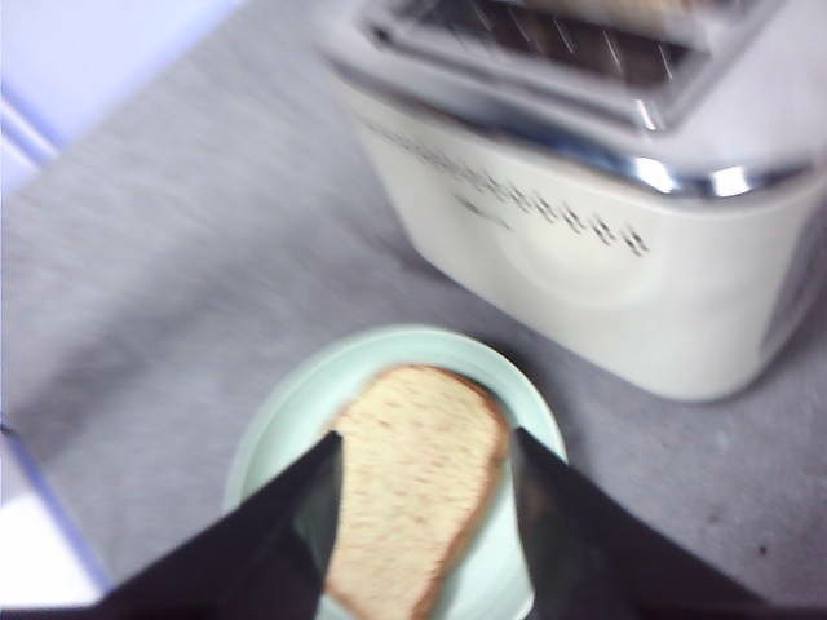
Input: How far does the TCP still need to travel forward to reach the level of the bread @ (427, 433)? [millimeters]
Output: 191 mm
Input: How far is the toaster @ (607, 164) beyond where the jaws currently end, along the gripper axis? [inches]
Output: 4.3 in
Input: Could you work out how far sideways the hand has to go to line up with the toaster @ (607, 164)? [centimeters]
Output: 6.5 cm to the right
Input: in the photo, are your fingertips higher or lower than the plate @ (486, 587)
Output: higher
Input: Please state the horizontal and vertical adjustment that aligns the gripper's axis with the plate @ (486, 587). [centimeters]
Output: 3.2 cm to the right, 17.7 cm down
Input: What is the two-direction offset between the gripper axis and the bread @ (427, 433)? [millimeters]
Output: 1 mm to the right, 122 mm down
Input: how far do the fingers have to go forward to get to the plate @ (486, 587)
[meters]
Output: 0.130 m
